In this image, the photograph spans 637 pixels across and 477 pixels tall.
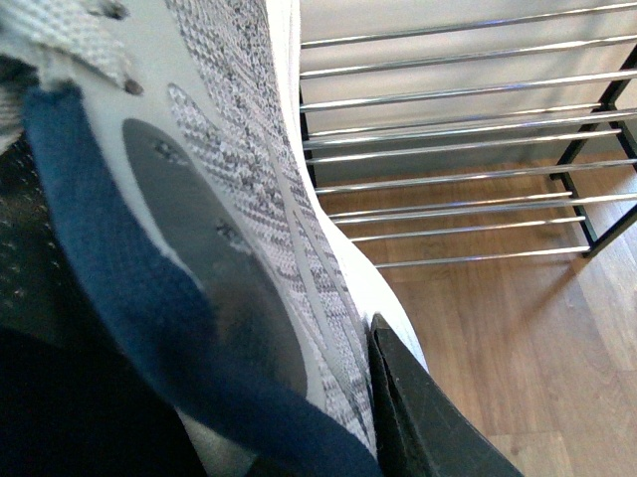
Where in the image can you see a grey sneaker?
(230, 149)

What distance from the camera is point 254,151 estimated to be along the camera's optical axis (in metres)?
0.079

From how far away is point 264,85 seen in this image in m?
0.090

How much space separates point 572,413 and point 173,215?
706 millimetres

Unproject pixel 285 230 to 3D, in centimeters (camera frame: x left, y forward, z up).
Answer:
(0.6, 7.7, 0.3)

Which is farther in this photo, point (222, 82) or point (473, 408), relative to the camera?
point (473, 408)

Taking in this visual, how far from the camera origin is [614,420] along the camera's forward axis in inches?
22.66

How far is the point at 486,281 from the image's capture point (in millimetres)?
693

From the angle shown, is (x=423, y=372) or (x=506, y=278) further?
(x=506, y=278)

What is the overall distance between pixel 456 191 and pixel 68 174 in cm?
69.5

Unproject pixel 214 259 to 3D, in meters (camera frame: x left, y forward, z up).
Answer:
(0.018, 0.070, -0.003)

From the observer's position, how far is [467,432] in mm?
64

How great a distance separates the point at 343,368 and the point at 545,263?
2.425 ft

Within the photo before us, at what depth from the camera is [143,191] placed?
68mm

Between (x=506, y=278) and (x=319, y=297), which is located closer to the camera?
(x=319, y=297)

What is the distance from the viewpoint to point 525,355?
24.89 inches

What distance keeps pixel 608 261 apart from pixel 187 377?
81.8cm

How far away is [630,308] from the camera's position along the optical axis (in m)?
0.649
